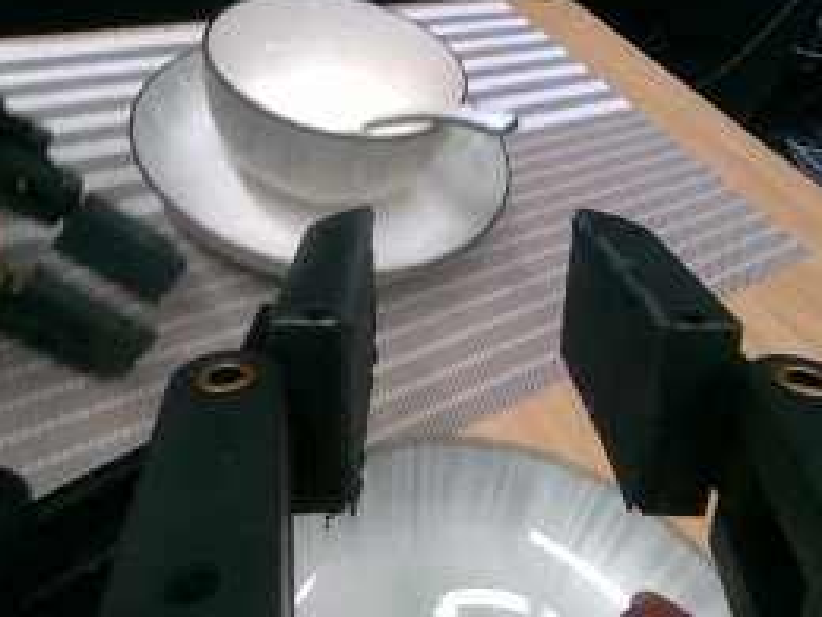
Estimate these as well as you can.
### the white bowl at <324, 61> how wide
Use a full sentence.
A grasp on the white bowl at <324, 61> requires a jaw opening of about 10.8 cm.

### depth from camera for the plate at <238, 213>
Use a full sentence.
Looking through the camera, the plate at <238, 213> is about 31.3 cm away.

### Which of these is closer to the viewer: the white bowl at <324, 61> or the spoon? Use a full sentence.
Of the white bowl at <324, 61> and the spoon, the shallower in depth is the spoon.

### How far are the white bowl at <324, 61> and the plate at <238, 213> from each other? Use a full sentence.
The straight-line distance between the white bowl at <324, 61> and the plate at <238, 213> is 8.8 cm.

